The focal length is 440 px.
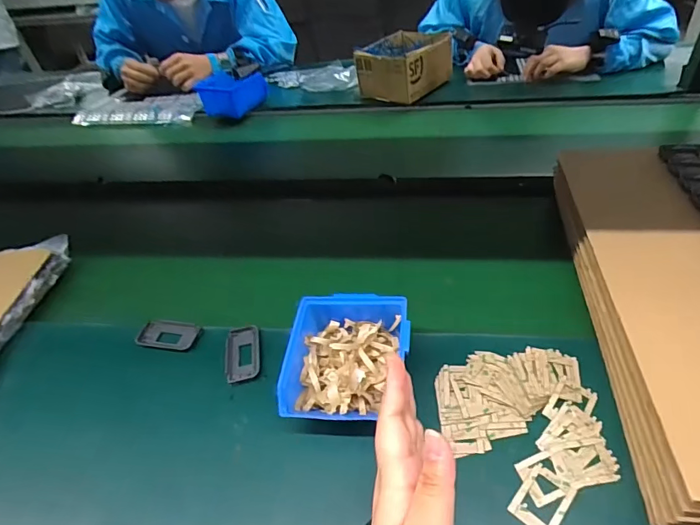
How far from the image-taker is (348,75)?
1075mm

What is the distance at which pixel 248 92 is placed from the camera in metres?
0.985

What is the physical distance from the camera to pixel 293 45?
4.004 feet

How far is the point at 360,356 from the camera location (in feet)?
1.536

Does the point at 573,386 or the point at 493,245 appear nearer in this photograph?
the point at 573,386

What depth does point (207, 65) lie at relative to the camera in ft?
3.612

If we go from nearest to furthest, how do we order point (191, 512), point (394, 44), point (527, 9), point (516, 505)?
point (516, 505), point (191, 512), point (527, 9), point (394, 44)

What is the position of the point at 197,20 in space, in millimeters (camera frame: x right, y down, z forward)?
(-385, -623, 1179)

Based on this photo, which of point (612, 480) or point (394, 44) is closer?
point (612, 480)

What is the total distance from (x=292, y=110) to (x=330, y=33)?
1.562 m

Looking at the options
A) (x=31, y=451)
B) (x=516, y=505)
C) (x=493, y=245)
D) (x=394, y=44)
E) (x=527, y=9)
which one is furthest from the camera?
(x=394, y=44)

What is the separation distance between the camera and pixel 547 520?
0.363 m

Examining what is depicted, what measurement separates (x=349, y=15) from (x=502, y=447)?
97.63 inches

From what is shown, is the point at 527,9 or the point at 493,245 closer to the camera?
the point at 493,245

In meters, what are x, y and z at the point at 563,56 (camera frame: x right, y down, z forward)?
(0.485, -0.466, 0.948)

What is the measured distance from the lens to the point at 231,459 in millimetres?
449

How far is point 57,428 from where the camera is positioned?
1.739 feet

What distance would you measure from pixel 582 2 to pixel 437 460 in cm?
111.8

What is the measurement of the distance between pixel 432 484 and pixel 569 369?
0.295 meters

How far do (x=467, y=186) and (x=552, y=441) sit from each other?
0.493 metres

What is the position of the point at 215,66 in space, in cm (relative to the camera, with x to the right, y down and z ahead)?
(-32.1, -47.5, 110.4)

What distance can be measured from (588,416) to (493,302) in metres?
0.179

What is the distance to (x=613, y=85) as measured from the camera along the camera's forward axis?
3.222 ft
